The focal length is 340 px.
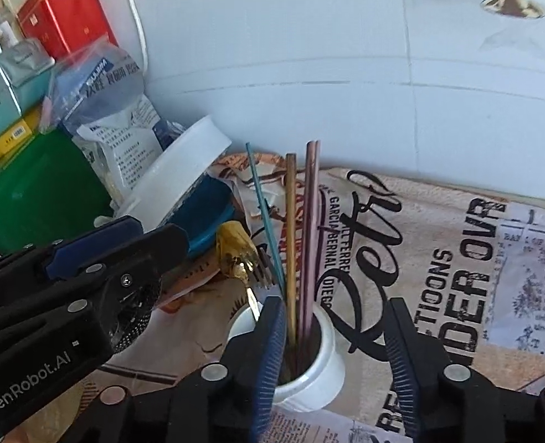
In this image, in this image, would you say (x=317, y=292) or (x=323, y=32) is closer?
(x=323, y=32)

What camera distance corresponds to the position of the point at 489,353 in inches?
10.20

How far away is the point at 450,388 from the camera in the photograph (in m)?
0.066

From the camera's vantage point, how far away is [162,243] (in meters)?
0.140

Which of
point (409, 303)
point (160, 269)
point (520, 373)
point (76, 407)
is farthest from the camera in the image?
point (76, 407)

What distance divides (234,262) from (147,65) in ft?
1.161

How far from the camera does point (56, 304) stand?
0.299ft

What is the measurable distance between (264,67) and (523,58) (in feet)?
0.905

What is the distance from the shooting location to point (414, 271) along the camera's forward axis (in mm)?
348

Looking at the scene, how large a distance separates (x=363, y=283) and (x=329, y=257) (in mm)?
57

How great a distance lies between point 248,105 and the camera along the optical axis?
0.428 m

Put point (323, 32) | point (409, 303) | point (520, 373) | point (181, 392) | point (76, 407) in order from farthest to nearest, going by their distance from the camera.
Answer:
point (76, 407)
point (409, 303)
point (323, 32)
point (520, 373)
point (181, 392)

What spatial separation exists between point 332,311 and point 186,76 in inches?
14.19

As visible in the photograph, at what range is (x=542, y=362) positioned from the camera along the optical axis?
0.747ft

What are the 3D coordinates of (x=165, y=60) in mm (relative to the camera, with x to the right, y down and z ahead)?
(-159, -225, 432)

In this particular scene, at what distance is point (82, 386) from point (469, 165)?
1.867 ft

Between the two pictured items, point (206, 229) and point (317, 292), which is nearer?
point (317, 292)

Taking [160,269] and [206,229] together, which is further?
[206,229]

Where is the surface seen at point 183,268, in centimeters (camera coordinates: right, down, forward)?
(-12.1, 6.1, 44.4)

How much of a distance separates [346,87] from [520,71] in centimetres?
18.0

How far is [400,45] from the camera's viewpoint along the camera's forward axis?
0.887ft

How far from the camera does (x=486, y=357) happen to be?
25.7 centimetres

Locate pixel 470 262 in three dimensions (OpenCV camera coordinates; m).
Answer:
(0.217, 0.046, 0.330)
